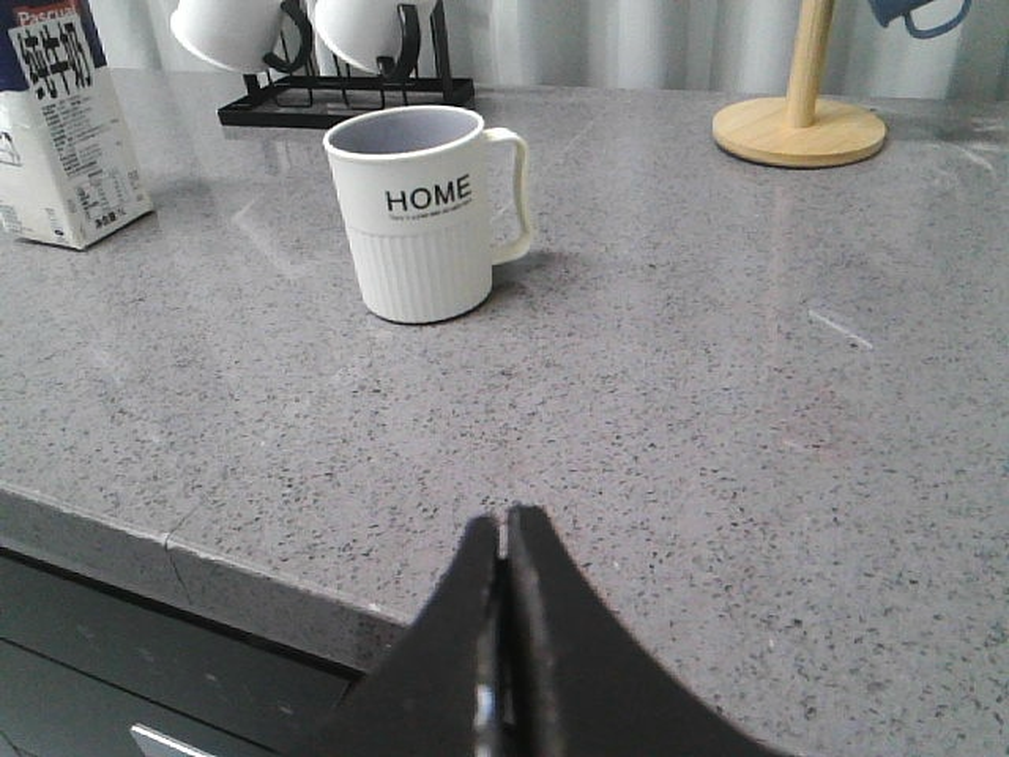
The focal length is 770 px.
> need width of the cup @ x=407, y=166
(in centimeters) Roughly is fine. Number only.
11
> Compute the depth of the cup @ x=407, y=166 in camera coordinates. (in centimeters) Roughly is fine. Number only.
37
